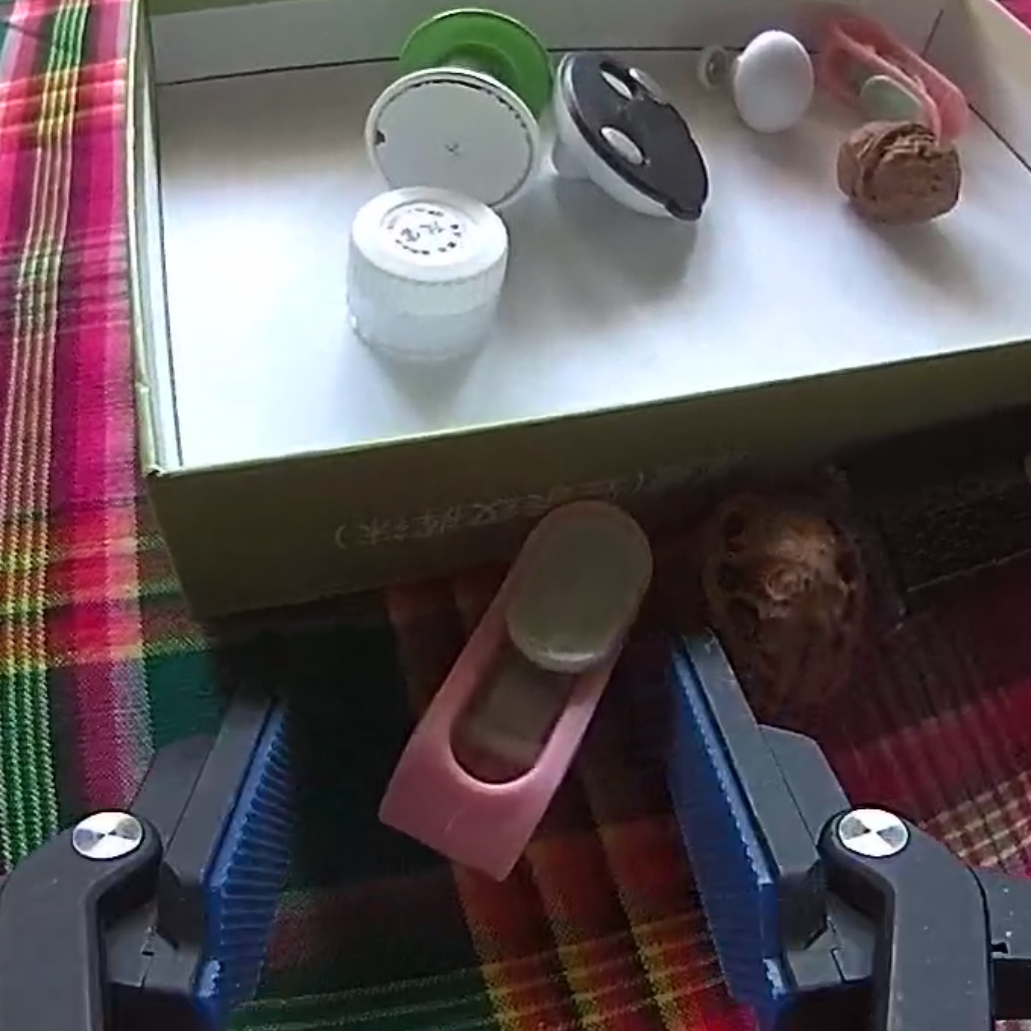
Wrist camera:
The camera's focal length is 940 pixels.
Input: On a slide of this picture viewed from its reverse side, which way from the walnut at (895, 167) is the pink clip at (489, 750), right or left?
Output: right
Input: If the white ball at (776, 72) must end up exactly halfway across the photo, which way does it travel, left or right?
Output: left
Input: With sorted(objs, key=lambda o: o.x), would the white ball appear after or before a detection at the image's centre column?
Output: after
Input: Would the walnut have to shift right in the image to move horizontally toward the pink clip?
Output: no
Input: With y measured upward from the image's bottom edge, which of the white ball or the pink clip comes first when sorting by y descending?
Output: the white ball
